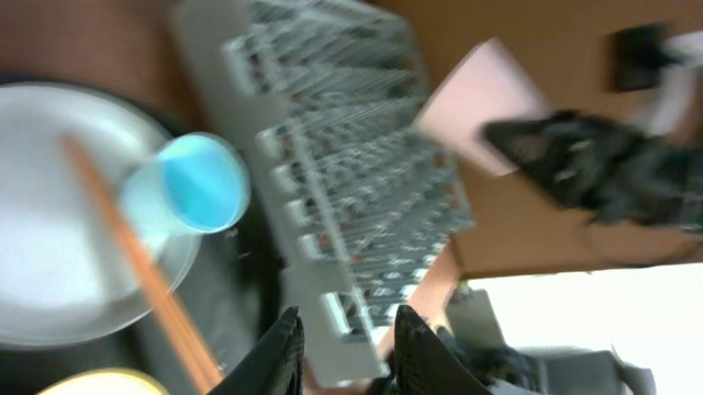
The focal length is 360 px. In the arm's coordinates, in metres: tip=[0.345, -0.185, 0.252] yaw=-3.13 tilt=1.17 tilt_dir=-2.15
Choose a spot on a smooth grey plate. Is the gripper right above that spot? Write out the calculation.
Smooth grey plate: at (71, 300)
Where the gripper would land: (52, 339)
Offset right in the picture ≈ 0.008 m
Offset up in the picture ≈ 0.028 m
Picture right, in the arm's axes = (cos(yaw), sin(yaw)) = (cos(-3.13), sin(-3.13)) = (-1.000, -0.012)
Picture up, in the arm's axes = (-sin(yaw), cos(yaw)) = (0.012, -1.000)
Move = offset right · picture right + offset up · picture up = 0.008 · (-1.000, -0.012) + 0.028 · (0.012, -1.000) = (-0.008, -0.028) m
Goal = tip + move = (0.345, -0.185) + (-0.008, -0.028) = (0.337, -0.213) m
Distance to move = √((-0.008)² + (-0.028)²) = 0.029 m
Lined up (within 0.02 m)? 0.029 ≥ 0.02, so no
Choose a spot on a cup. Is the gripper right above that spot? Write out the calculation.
Cup: at (187, 192)
Where the gripper would land: (52, 339)
Offset right in the picture ≈ 0.057 m
Offset up in the picture ≈ 0.121 m
Picture right, in the arm's axes = (cos(yaw), sin(yaw)) = (cos(-3.13), sin(-3.13)) = (-1.000, -0.012)
Picture up, in the arm's axes = (-sin(yaw), cos(yaw)) = (0.012, -1.000)
Move = offset right · picture right + offset up · picture up = 0.057 · (-1.000, -0.012) + 0.121 · (0.012, -1.000) = (-0.056, -0.122) m
Goal = tip + move = (0.345, -0.185) + (-0.056, -0.122) = (0.289, -0.307) m
Distance to move = √((-0.056)² + (-0.122)²) = 0.134 m
Lined up (within 0.02 m)? 0.134 ≥ 0.02, so no
